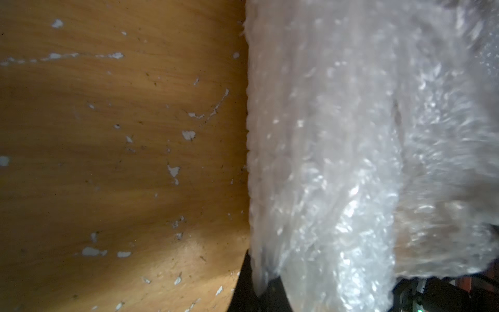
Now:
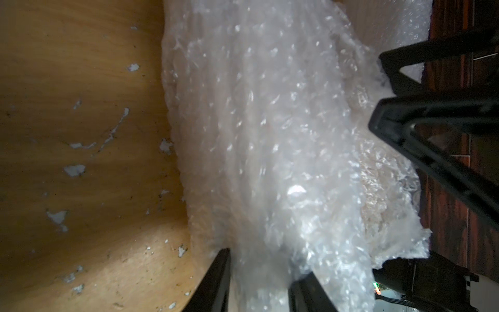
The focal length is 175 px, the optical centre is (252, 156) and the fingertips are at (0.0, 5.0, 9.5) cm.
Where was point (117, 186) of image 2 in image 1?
[213, 154]
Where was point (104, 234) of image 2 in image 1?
[200, 193]
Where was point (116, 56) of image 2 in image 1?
[225, 45]
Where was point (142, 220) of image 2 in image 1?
[227, 188]
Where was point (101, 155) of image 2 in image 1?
[206, 126]
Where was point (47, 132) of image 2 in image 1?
[176, 101]
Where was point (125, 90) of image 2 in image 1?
[228, 73]
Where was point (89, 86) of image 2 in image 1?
[205, 68]
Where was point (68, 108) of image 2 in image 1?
[190, 83]
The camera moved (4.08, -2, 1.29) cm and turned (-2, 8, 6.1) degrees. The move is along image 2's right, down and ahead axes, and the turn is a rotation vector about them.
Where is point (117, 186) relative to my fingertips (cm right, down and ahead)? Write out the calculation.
Match in image 1: (213, 154)
Lens distortion: small
Corrected for the turn = (213, 154) rotated by (2, -8, -6.1) degrees = (186, 153)
Parallax in x = 186 - 117 = 69 px
Pixels from centre = 186 - 252 = -66 px
Depth = (focal length × move right - pixels from centre × move ahead) / parallax = (175 × 4.08 - (-66) × 1.29) / 69 = (714 - (-85.14)) / 69 = 799.14 / 69 = 11.6 cm
Right of the camera = (x - centre x) × depth / focal length = (117 - 252) × 11.6 / 175 = -8.9 cm
Down from the camera = (y - centre y) × depth / focal length = (186 - 156) × 11.6 / 175 = 2.0 cm
From the fingertips = (right, down, depth) - fingertips = (-8.9, 2.0, 11.6) - (0.0, 5.0, 9.5) = (-8.9, -3.0, 2.1) cm
Between the fingers? no
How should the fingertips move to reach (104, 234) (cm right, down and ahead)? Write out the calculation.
Match in image 1: (200, 193)
Lens distortion: small
Corrected for the turn = (200, 193) rotated by (2, -8, -6.1) degrees = (177, 195)
Parallax in x = 177 - 104 = 73 px
Pixels from centre = 177 - 252 = -75 px
Depth = (focal length × move right - pixels from centre × move ahead) / parallax = (175 × 4.08 - (-75) × 1.29) / 73 = (714 - (-96.75)) / 73 = 810.75 / 73 = 11.1 cm
Right of the camera ≈ -9.5 cm
Down from the camera ≈ 4.7 cm
From the fingertips = (right, down, depth) - fingertips = (-9.5, 4.7, 11.1) - (0.0, 5.0, 9.5) = (-9.5, -0.3, 1.6) cm
Between the fingers? no
